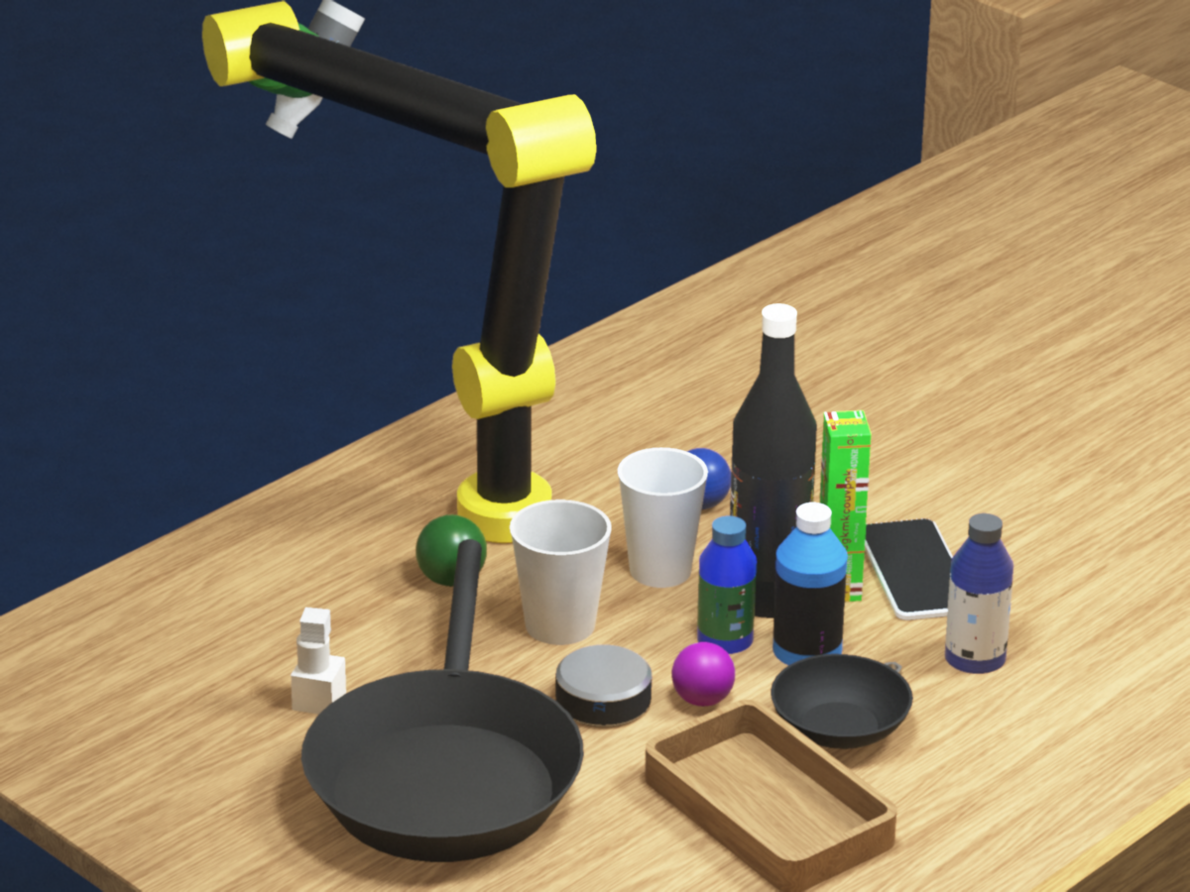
The block near (315, 625) lies at roughly 3.09 m from the camera.
The z-distance from the camera to the spot at (444, 379) is 5.39 m.
Seen from the camera, the bowl near (842, 700) lies at a depth of 3.14 m.
Between the spot at (829, 287) and the bottle near (773, 452), the object deeper in the scene is the spot at (829, 287).
Depth comparison of the spot at (1002, 202) and the box near (847, 488): the farther is the spot at (1002, 202).
Measured in 3D, the distance from the block near (315, 625) to the bowl near (842, 700) is 0.47 m.
Of the spot at (392, 751) and the spot at (122, 476), nearest the camera position is the spot at (392, 751).
